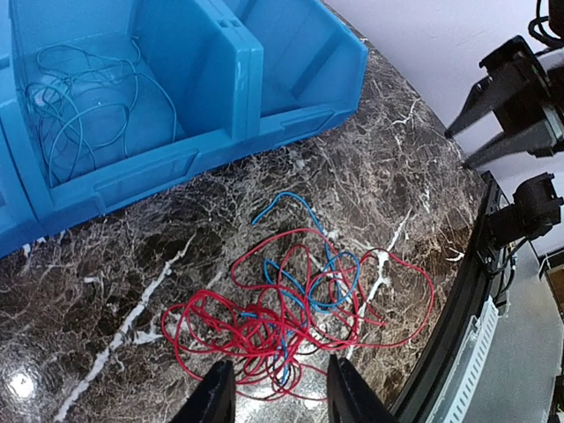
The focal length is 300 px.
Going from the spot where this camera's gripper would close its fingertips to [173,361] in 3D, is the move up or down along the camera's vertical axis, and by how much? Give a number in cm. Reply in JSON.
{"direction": "down", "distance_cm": 4.8}

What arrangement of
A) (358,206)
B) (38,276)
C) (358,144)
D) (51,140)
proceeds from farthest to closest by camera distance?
1. (358,144)
2. (358,206)
3. (51,140)
4. (38,276)

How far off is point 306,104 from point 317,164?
0.253 feet

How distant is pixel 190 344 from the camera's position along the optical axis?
0.194 metres

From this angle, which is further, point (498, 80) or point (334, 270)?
point (334, 270)

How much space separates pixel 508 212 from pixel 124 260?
545mm

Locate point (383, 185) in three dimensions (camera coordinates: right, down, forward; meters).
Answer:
(0.136, -0.034, 0.360)

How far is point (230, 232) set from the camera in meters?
0.244

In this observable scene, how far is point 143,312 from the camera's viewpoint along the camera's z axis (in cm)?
18.9

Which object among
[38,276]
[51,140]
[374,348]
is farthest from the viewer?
[374,348]

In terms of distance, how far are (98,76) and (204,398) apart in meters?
0.297

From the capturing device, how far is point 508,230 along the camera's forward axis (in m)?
0.401

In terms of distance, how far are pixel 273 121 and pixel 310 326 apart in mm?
172

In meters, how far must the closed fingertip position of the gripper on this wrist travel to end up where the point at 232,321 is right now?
0.129

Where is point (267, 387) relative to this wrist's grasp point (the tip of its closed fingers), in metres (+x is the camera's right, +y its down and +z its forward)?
(-0.008, 0.077, 0.110)

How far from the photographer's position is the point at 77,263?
180 mm

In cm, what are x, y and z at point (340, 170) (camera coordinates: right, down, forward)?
(7.5, -4.8, 33.4)

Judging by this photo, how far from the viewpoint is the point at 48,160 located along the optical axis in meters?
0.192

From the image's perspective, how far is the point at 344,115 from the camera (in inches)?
11.78

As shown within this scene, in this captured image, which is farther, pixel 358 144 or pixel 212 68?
pixel 358 144

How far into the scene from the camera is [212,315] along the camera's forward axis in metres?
0.210

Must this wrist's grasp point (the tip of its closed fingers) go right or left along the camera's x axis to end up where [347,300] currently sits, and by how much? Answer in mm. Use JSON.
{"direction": "right", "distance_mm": 65}

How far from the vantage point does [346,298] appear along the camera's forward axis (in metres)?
0.267

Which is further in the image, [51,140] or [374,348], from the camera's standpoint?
[374,348]

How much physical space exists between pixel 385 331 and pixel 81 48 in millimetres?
430

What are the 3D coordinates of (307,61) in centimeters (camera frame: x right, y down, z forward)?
(3.8, -17.0, 31.0)

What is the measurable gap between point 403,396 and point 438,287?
0.477 feet
